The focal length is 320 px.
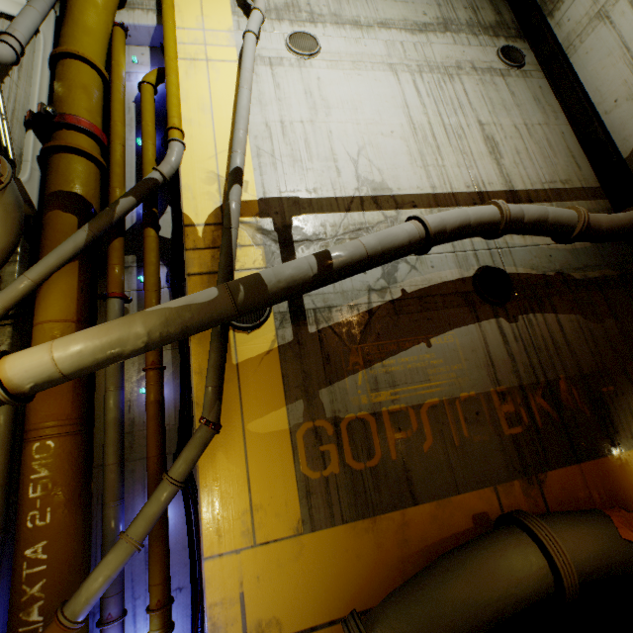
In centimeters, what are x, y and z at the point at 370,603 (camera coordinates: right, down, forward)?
(72, 383, 421)

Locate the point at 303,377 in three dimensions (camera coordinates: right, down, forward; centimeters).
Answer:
(-21, 96, 500)

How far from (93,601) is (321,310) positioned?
448 centimetres

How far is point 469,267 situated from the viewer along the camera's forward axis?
617 cm

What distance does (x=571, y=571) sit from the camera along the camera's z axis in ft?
11.4

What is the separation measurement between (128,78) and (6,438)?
726cm

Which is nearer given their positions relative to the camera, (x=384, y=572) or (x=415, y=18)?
(x=384, y=572)

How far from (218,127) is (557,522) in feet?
27.3

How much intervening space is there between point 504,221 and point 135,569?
740 cm

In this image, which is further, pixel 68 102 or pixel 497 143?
pixel 497 143

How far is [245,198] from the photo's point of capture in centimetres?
585

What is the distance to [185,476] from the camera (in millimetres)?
4027

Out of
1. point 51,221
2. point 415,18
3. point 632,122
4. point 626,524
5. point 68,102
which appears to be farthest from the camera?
point 415,18

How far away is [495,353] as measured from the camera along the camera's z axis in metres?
5.68

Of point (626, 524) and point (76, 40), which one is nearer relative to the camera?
point (626, 524)

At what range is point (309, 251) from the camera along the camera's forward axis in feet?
18.7

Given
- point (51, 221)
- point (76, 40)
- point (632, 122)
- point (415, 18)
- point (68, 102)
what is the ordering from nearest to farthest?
point (51, 221), point (68, 102), point (76, 40), point (632, 122), point (415, 18)

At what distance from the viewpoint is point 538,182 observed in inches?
284

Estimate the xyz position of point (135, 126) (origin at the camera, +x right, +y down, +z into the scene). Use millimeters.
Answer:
(-3721, -3903, 6488)

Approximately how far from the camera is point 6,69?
4.94m

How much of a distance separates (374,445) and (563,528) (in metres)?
2.42

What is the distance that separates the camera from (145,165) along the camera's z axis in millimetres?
5773

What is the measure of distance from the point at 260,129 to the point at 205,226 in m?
2.51
